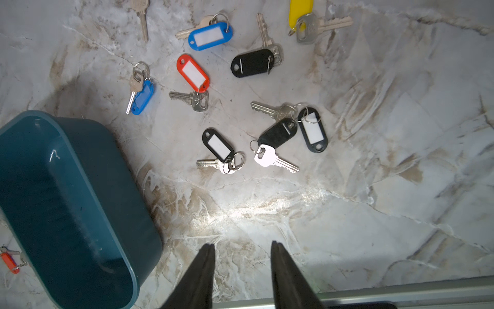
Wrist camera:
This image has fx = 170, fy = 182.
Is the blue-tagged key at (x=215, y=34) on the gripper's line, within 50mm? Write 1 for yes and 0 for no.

0

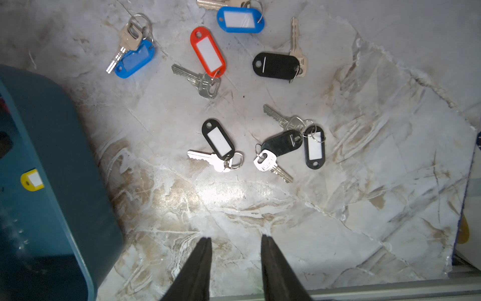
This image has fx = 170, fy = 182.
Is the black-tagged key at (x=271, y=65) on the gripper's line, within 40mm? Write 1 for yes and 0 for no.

0

